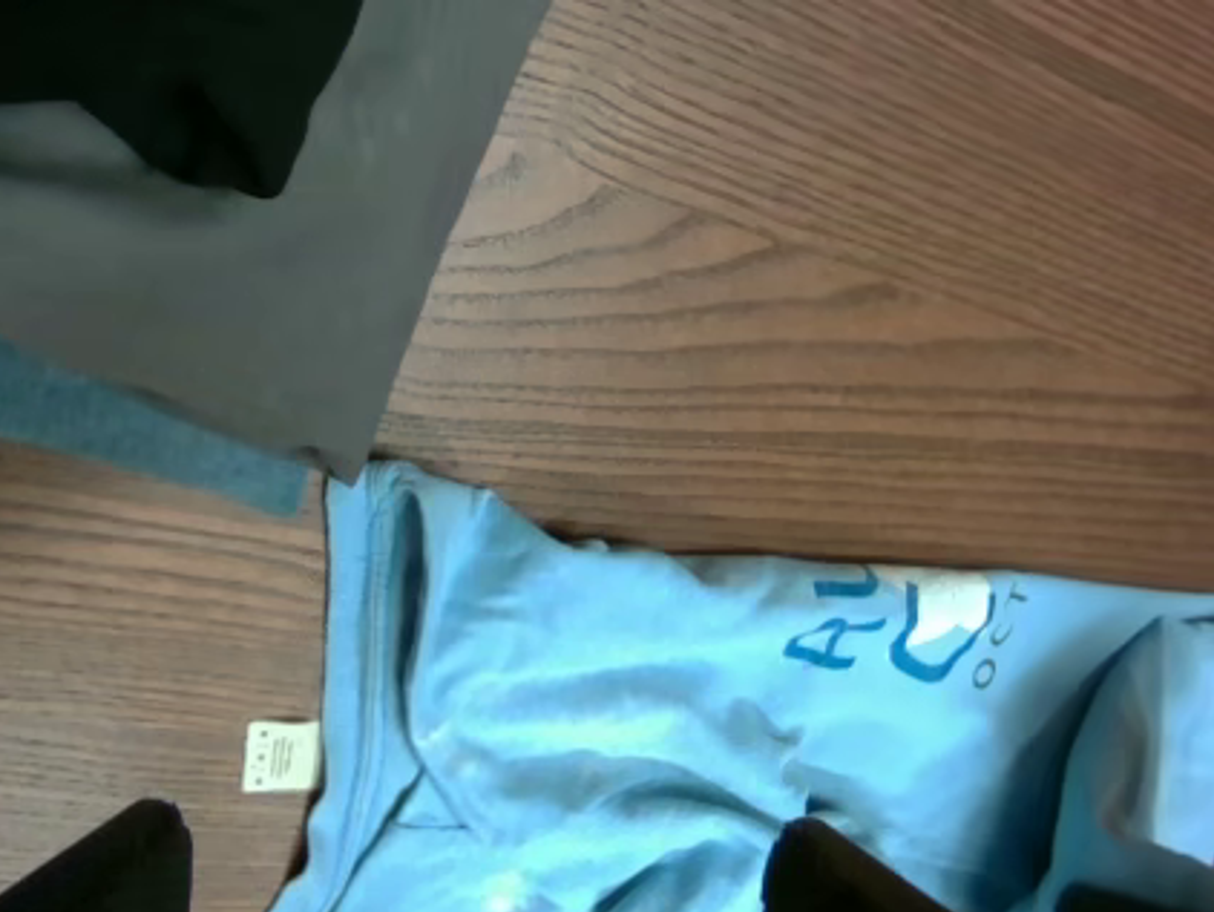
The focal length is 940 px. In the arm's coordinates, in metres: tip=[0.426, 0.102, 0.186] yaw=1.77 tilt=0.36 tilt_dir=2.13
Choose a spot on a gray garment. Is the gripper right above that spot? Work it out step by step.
Gray garment: at (228, 300)
Where the gripper would land: (272, 459)
Offset right in the image ~ -0.011 m
Offset up in the image ~ 0.043 m
Image right, in the arm's axes = (cos(yaw), sin(yaw)) = (cos(1.77), sin(1.77)) = (-0.198, 0.980)
Image up, in the arm's axes = (-sin(yaw), cos(yaw)) = (-0.980, -0.198)
Move = offset right * image right + offset up * image up = -0.011 * (-0.198, 0.980) + 0.043 * (-0.980, -0.198) = (-0.040, -0.019) m
Target = tip + move = (0.426, 0.102) + (-0.040, -0.019) = (0.386, 0.083) m
Length of the move = sqrt((-0.040)**2 + (-0.019)**2) = 0.044 m
Lined up (within 0.02 m)? 0.044 >= 0.02, so no
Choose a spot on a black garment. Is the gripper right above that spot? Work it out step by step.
Black garment: at (197, 73)
Where the gripper would land: (272, 459)
Offset right in the image ~ -0.015 m
Offset up in the image ~ 0.082 m
Image right, in the arm's axes = (cos(yaw), sin(yaw)) = (cos(1.77), sin(1.77)) = (-0.198, 0.980)
Image up, in the arm's axes = (-sin(yaw), cos(yaw)) = (-0.980, -0.198)
Move = offset right * image right + offset up * image up = -0.015 * (-0.198, 0.980) + 0.082 * (-0.980, -0.198) = (-0.077, -0.031) m
Target = tip + move = (0.426, 0.102) + (-0.077, -0.031) = (0.349, 0.071) m
Length of the move = sqrt((-0.077)**2 + (-0.031)**2) = 0.083 m
Lined up (within 0.02 m)? 0.083 >= 0.02, so no
